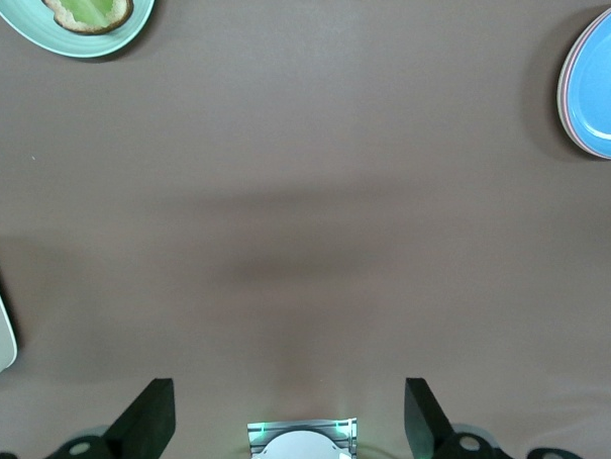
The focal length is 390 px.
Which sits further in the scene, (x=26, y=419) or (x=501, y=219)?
(x=26, y=419)

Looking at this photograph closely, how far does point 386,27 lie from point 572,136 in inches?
11.45

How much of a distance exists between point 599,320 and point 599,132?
318 millimetres

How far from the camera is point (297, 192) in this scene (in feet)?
1.818

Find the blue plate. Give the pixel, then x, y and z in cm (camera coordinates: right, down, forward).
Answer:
(605, 81), at (39.8, -19.6, 51.0)

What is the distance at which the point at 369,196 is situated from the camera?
559 mm

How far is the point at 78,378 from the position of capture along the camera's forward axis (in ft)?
2.113

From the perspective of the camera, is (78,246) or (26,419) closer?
(78,246)

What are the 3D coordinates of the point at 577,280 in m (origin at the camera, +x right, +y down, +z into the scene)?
(0.436, 0.082, 0.610)

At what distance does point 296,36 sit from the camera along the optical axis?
494mm

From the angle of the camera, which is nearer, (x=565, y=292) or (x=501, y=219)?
(x=501, y=219)

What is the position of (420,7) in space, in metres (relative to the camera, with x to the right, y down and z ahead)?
(0.143, -0.276, 0.487)

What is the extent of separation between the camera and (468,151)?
0.543 meters

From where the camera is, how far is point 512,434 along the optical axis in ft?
2.321

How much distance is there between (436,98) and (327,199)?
0.199m

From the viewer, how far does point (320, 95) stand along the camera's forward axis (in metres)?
0.516

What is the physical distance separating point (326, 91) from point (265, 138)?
10.1 cm

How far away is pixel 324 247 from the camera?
1.905ft
